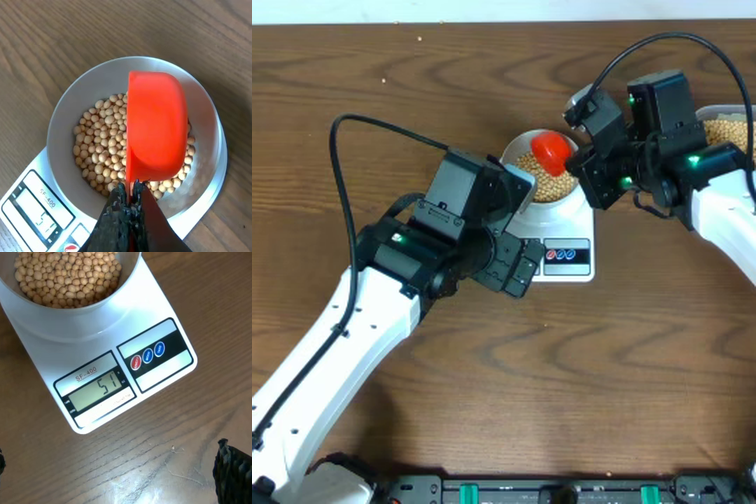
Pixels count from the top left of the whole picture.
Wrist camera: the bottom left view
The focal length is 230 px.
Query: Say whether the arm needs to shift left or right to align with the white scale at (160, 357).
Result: Right
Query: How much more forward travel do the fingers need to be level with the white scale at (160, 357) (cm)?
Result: ~15.3 centimeters
